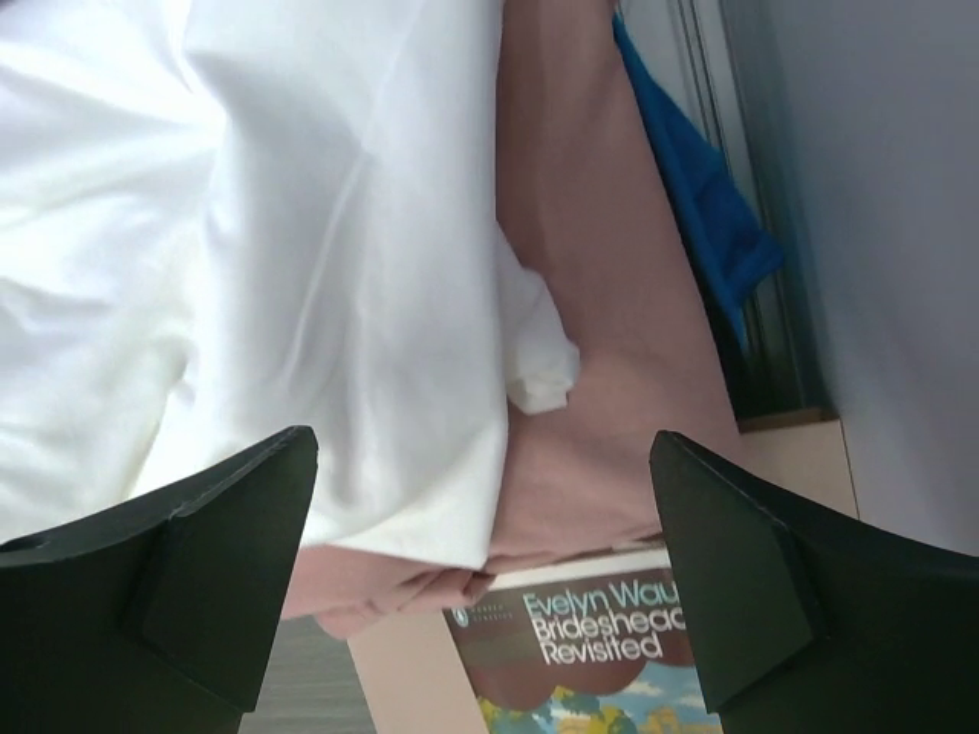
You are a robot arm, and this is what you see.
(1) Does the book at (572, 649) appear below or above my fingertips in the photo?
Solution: below
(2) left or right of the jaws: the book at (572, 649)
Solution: right
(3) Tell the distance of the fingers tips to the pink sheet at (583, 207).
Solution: 3.0 in
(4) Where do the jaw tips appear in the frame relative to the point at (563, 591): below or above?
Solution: above
